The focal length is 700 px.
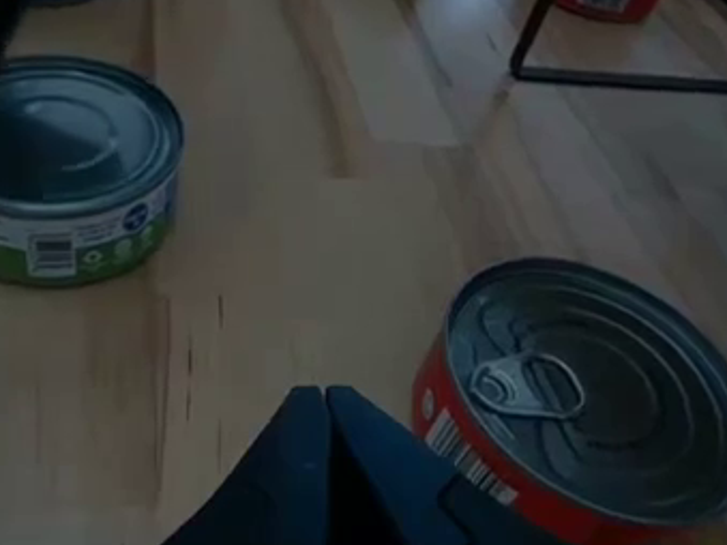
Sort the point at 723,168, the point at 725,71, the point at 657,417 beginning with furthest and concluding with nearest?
the point at 725,71 > the point at 723,168 > the point at 657,417

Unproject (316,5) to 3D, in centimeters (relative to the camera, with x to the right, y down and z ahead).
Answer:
(-2.7, -14.5, 38.7)

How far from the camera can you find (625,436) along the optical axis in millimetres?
187

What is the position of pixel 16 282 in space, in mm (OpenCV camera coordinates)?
(-107, 3, 204)

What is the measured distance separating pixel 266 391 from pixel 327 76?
0.605 ft

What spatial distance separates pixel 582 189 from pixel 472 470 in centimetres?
17.2

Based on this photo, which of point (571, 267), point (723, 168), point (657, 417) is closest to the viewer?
point (657, 417)

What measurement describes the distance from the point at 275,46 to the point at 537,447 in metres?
0.243

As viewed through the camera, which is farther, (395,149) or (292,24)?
(292,24)

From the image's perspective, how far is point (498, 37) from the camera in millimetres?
405

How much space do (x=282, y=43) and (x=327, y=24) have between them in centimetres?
3.6

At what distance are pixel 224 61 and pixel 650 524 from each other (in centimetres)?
25.7

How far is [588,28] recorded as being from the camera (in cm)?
44.0

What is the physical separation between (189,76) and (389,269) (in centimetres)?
13.5

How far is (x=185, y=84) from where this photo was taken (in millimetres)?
305

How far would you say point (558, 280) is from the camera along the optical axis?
0.222 metres

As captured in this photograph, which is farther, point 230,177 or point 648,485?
point 230,177

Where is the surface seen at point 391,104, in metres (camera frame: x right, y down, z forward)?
(0.011, -0.077, 0.332)

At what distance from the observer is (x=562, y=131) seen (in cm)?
34.8

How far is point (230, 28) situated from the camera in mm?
348

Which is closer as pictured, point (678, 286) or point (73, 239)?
point (73, 239)

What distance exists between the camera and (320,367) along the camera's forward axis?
215 mm

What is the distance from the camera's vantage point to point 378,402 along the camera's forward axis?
0.212m
